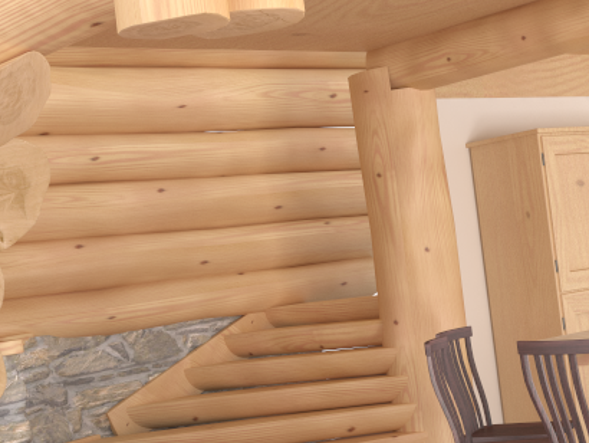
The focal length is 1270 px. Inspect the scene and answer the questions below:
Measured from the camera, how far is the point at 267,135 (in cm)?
933

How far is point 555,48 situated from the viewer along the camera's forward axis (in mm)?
7430

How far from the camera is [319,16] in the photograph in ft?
23.1

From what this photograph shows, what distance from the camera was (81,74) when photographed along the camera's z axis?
8.29 meters

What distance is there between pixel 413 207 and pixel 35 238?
7.93ft

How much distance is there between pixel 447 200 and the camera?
8402 mm

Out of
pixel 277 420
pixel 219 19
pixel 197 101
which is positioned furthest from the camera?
pixel 197 101

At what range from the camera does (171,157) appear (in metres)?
8.68

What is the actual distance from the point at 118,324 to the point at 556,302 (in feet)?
9.40

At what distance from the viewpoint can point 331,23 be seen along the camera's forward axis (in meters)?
7.28

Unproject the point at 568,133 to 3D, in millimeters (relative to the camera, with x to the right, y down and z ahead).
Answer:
(1811, -582, 8685)

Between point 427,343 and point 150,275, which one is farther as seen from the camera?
point 150,275

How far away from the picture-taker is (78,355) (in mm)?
8147

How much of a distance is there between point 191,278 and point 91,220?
3.05ft

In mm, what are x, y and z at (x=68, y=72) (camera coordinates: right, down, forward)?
(-1466, -962, 8221)

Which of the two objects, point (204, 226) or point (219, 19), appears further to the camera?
point (204, 226)

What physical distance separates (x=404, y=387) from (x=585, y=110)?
290 cm

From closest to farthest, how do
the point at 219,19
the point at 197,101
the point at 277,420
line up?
the point at 219,19, the point at 277,420, the point at 197,101

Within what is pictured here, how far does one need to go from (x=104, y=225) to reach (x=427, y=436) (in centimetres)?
249

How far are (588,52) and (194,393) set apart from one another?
3.94m

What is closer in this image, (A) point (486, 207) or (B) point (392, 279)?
(B) point (392, 279)

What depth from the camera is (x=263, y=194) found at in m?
9.19

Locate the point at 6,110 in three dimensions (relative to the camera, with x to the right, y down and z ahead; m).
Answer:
(-1.29, -0.50, 5.65)
